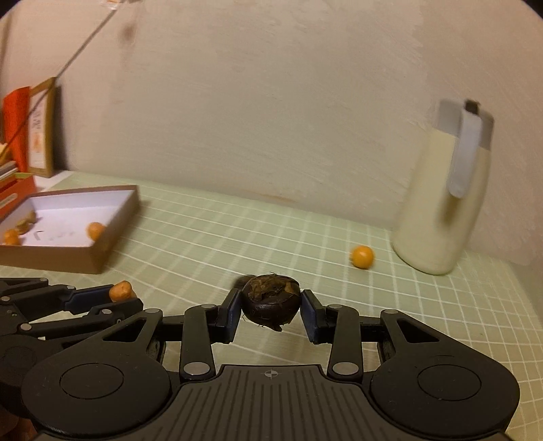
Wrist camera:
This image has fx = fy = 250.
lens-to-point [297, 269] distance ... 342mm
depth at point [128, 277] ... 295mm
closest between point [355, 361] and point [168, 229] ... Point [355, 361]
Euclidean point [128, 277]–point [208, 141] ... 329mm
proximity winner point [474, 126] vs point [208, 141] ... Point [474, 126]
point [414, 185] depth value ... 341mm
